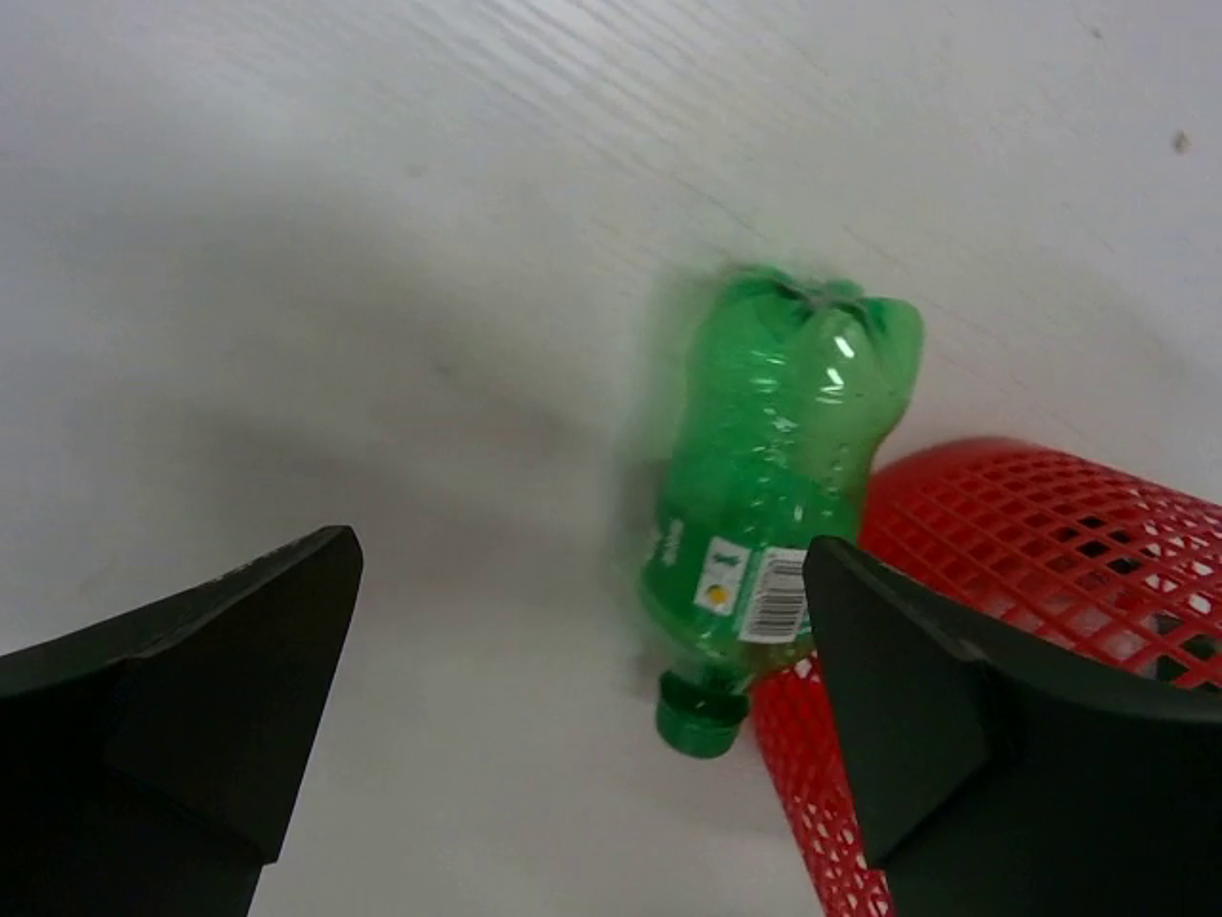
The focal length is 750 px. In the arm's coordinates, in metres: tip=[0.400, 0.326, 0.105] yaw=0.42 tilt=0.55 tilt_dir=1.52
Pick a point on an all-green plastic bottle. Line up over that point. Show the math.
All-green plastic bottle: at (774, 469)
Where the gripper would land: (514, 411)
Error right in the picture ≈ 0.063 m
Error up in the picture ≈ -0.005 m
Picture right, in the arm's axes = (cos(yaw), sin(yaw)) = (cos(0.42), sin(0.42)) = (0.913, 0.408)
Picture up, in the arm's axes = (-sin(yaw), cos(yaw)) = (-0.408, 0.913)
Move = error right · picture right + error up · picture up = 0.063 · (0.913, 0.408) + (-0.005) · (-0.408, 0.913) = (0.060, 0.021) m
Target = tip + move = (0.400, 0.326) + (0.060, 0.021) = (0.460, 0.347) m
Length of the move = √(0.060² + 0.021²) = 0.064 m
Already lined up (within 0.02 m)? 0.064 ≥ 0.02, so no
